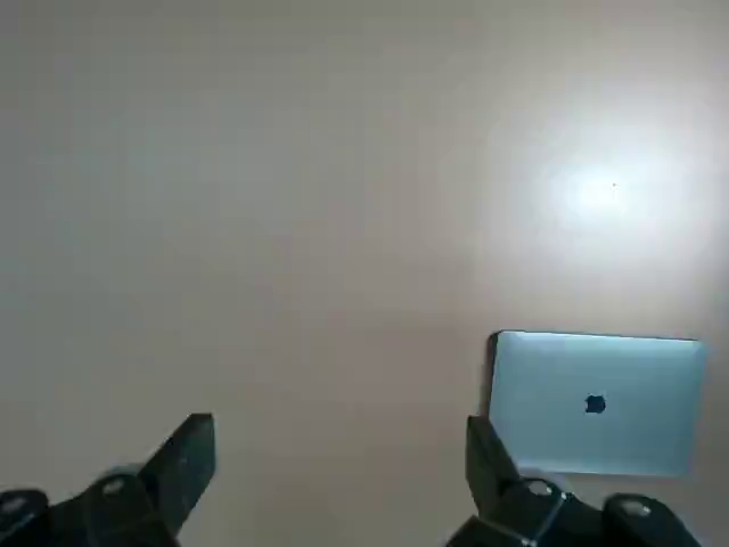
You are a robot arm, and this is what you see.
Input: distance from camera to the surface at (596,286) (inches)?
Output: 24 in
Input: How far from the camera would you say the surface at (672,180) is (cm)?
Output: 60 cm
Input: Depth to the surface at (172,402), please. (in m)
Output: 0.62 m
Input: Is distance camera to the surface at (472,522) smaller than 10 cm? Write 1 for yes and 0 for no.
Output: 1
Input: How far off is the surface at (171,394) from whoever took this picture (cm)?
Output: 62 cm
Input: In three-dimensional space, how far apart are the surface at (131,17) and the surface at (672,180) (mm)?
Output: 741 mm
